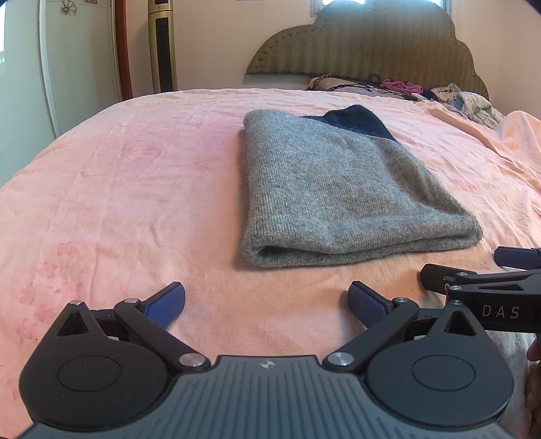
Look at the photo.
(1) how far between the grey knitted garment at pixel (338,189) and the padded headboard at pixel (372,44)
Measure in inches. Use a full sentence.
Solution: The grey knitted garment at pixel (338,189) and the padded headboard at pixel (372,44) are 63.3 inches apart.
(2) Depth-wise, the spot at pixel (139,227) or the tall tower fan at pixel (162,44): which comes first? Use a full sentence.
Solution: Measured from the camera, the closer of the spot at pixel (139,227) and the tall tower fan at pixel (162,44) is the spot at pixel (139,227).
(3) The pink bedsheet at pixel (135,203) or the padded headboard at pixel (372,44): which one is nearer the camera? Use a full sentence.
Solution: Between the pink bedsheet at pixel (135,203) and the padded headboard at pixel (372,44), the one that comes first in depth is the pink bedsheet.
(4) Please estimate how far the spot at pixel (177,349) lies from the pink bedsheet at pixel (135,203). Measure in inches. Use a full sentence.
Solution: Between the spot at pixel (177,349) and the pink bedsheet at pixel (135,203), the distance is 8.0 inches.
